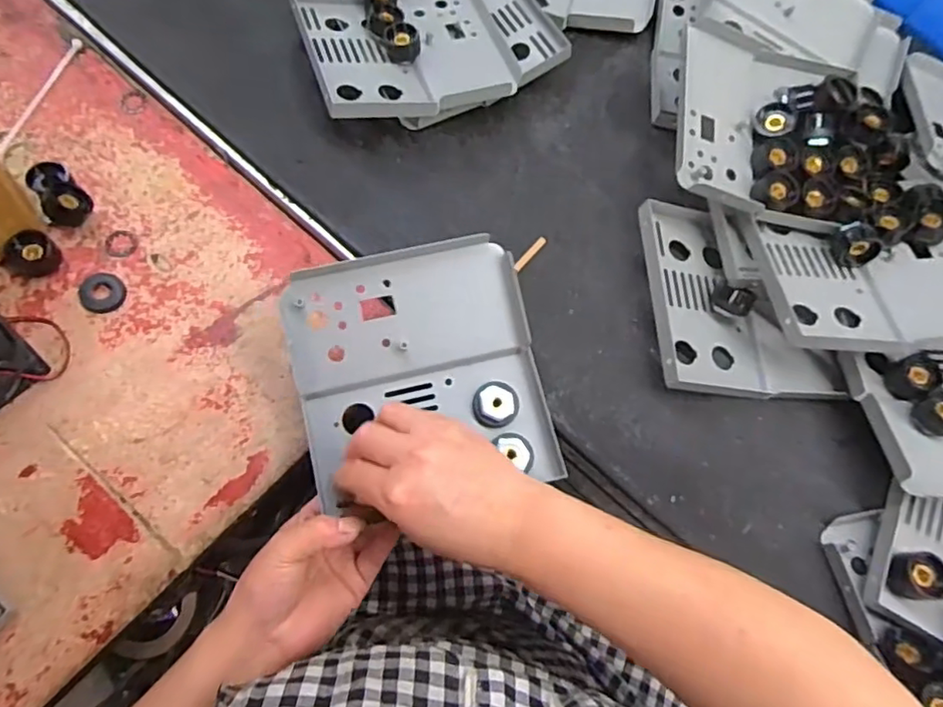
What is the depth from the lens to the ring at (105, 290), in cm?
46.5
